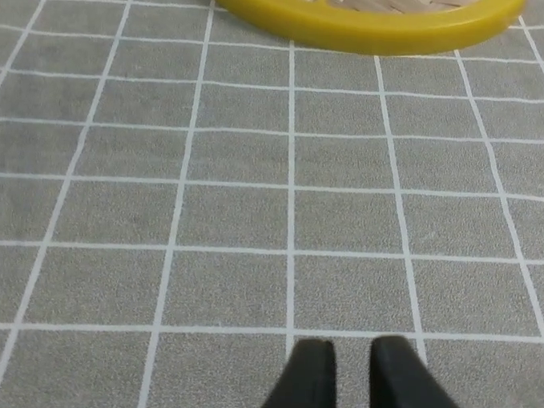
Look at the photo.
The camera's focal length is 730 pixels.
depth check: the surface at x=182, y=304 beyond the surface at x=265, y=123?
No
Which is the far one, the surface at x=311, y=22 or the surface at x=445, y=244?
The surface at x=311, y=22
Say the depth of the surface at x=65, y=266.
29.1 centimetres
